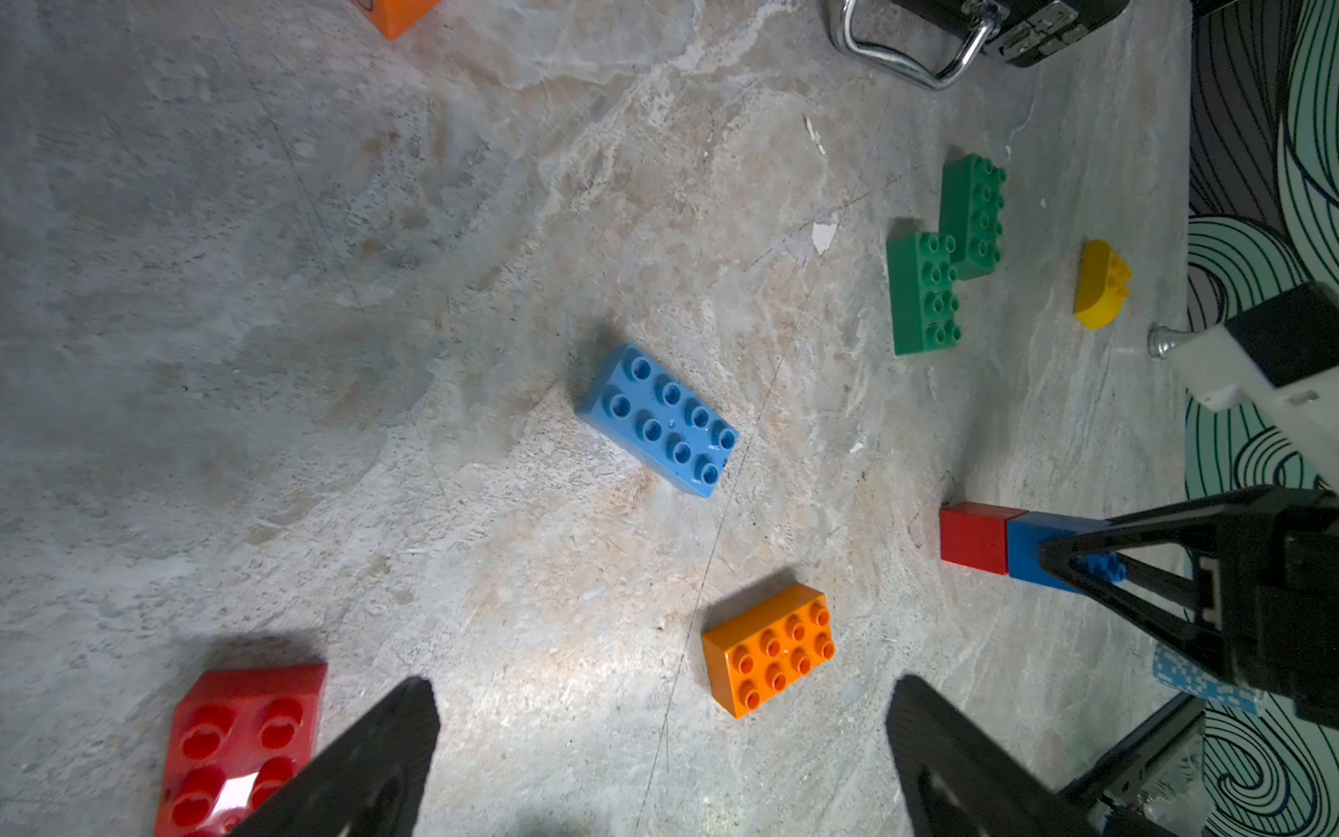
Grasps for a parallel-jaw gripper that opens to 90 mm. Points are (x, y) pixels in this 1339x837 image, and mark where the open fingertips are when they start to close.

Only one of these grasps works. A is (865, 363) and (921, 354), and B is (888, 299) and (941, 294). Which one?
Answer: B

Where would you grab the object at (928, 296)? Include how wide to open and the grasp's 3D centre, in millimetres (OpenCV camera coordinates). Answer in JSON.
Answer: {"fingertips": [[907, 220], [921, 370]], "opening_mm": 85, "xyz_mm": [154, -75, 285]}

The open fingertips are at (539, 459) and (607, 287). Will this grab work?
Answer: No

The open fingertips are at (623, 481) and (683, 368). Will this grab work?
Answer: Yes

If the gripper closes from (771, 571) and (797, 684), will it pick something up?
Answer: Yes

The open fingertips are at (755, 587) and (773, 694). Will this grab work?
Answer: Yes

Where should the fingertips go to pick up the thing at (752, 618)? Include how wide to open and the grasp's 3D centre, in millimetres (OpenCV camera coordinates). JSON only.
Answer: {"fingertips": [[775, 550], [794, 707]], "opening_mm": 80, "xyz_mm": [63, 97, 241]}

